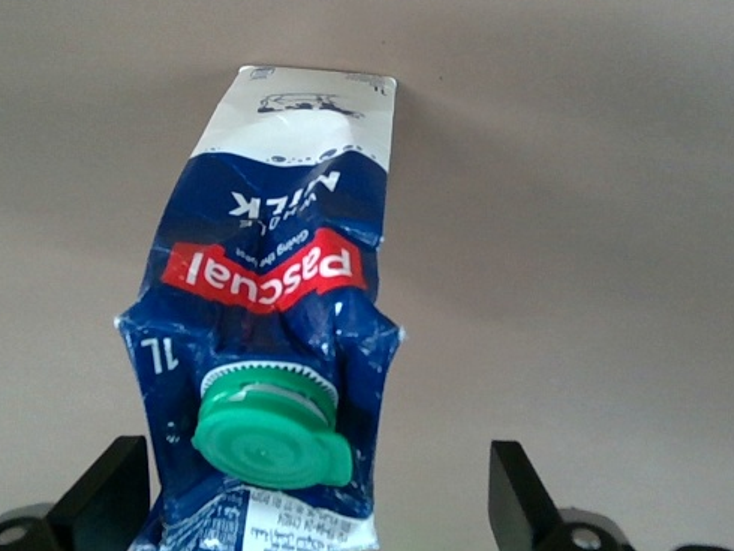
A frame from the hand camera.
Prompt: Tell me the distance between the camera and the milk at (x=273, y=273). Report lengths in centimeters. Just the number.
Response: 14.6

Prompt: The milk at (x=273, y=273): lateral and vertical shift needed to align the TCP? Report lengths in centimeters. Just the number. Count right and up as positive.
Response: [-1.2, 5.4]

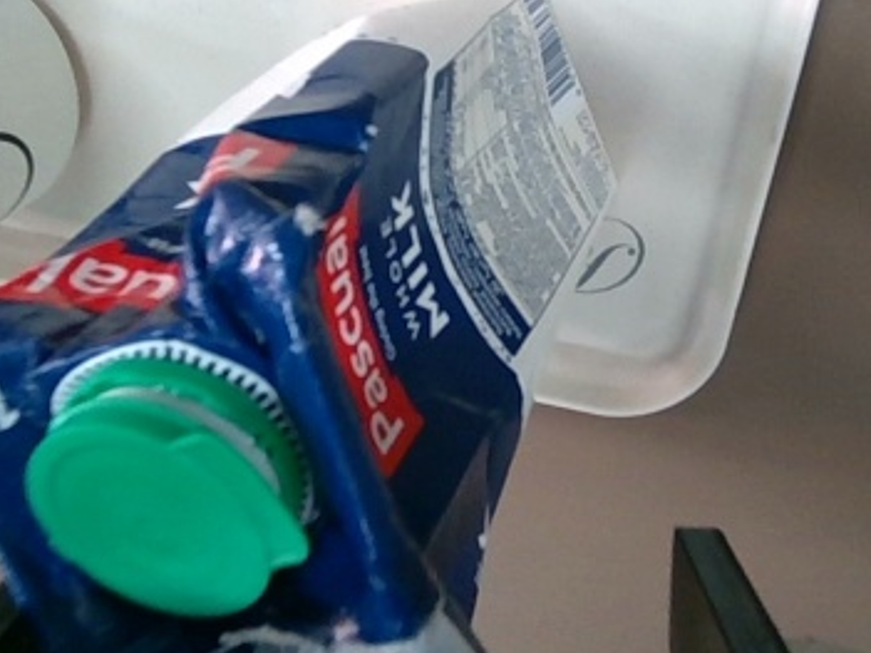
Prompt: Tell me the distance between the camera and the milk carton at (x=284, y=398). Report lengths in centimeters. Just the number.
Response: 10.9

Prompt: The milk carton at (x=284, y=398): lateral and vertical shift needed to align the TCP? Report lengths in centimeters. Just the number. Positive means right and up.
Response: [-1.0, 4.4]

